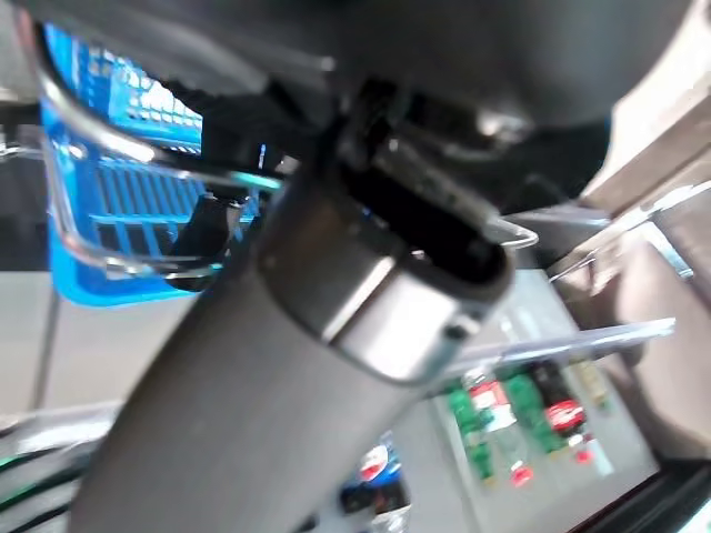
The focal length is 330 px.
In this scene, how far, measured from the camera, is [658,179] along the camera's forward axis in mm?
1063

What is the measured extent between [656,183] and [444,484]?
1.13m

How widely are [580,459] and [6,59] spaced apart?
1530mm

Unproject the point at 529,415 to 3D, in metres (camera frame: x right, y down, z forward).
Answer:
(0.473, 0.362, 0.920)

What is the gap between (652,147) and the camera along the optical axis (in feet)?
3.51

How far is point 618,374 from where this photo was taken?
4.297 feet

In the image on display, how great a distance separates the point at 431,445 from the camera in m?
0.82

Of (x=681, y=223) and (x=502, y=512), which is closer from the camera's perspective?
(x=502, y=512)

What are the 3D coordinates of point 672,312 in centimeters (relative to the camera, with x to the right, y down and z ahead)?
(111.6, 10.1, 117.2)

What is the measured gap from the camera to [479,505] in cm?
78.5

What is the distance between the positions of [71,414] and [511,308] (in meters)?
1.17

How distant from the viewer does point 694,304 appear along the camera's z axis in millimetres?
1120

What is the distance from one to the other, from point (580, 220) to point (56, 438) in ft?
4.44

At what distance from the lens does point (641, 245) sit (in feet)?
4.07

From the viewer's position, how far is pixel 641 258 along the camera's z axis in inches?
48.83

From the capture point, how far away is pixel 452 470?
2.673 ft

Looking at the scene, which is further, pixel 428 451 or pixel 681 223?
pixel 681 223

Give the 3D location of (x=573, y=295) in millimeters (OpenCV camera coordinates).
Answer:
(918, 51, 1418)

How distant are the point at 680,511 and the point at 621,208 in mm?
903

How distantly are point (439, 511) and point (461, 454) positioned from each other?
14.2 cm
